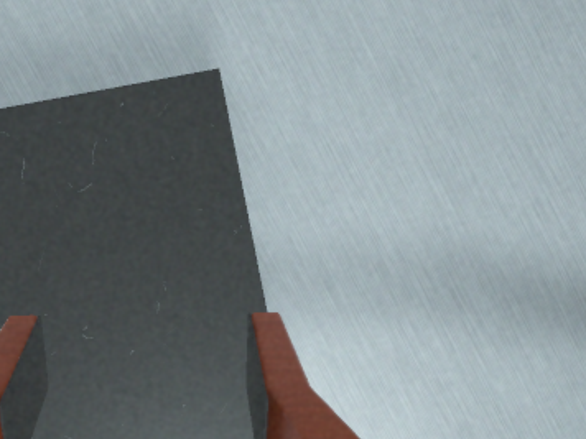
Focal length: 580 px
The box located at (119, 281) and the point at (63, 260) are 23 mm apart.
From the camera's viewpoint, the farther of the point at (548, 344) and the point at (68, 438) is the point at (548, 344).
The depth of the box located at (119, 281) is 216 mm.
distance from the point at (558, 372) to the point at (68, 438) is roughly 221 mm
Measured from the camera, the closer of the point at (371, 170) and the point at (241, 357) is the point at (241, 357).
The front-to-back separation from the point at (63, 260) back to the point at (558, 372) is 83 mm.
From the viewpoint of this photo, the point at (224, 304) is 226 mm away.
